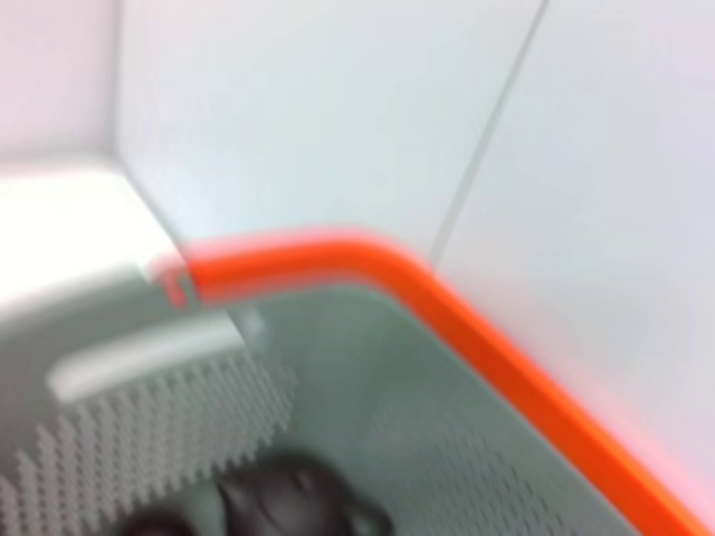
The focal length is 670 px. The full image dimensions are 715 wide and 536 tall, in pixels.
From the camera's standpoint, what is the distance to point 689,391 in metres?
0.288

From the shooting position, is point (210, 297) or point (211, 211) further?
point (211, 211)

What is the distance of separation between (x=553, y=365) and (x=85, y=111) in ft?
1.653

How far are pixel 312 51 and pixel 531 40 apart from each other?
161 mm

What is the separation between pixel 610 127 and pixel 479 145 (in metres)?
0.071

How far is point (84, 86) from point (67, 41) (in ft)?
0.150

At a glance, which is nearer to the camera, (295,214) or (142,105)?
(295,214)

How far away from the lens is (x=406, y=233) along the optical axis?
0.395 meters

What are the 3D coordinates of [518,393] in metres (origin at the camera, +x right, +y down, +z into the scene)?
(0.074, 0.059, 0.328)

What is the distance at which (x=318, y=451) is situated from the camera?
433mm

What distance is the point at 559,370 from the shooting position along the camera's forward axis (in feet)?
1.096

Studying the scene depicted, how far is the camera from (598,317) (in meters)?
0.312

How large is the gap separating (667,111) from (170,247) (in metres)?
0.444

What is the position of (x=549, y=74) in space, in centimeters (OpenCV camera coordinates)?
(8.2, -8.8, 30.2)

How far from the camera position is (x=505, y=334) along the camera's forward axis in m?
0.355

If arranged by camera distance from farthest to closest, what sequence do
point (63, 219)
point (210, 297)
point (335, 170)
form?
point (63, 219), point (335, 170), point (210, 297)

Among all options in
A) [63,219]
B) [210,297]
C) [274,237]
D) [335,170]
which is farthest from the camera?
[63,219]

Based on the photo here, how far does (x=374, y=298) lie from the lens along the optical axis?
377mm

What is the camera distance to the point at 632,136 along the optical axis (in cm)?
28.0

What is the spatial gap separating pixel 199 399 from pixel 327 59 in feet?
0.701

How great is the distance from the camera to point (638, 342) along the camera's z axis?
0.300 metres

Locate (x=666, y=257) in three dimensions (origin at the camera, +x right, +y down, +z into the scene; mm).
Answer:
(125, -6, 282)

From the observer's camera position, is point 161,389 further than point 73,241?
No
